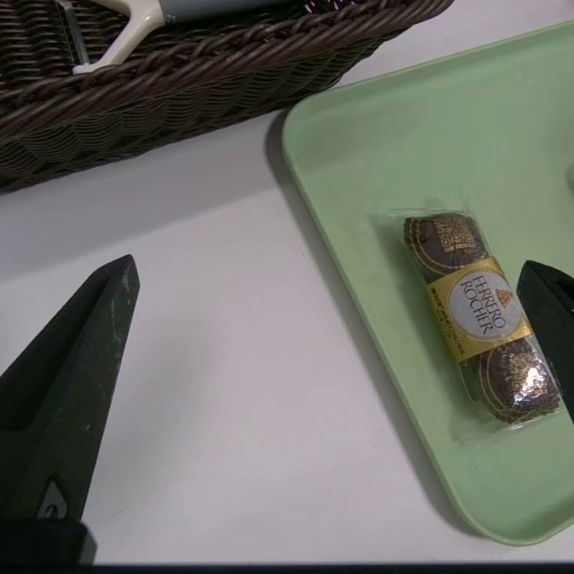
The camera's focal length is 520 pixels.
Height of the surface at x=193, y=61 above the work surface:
10.0 centimeters.
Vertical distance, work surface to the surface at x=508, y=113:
0.0 centimeters.
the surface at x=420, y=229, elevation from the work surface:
2.6 centimeters.
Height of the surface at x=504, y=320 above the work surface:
3.7 centimeters.
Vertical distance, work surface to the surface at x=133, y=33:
2.8 centimeters.
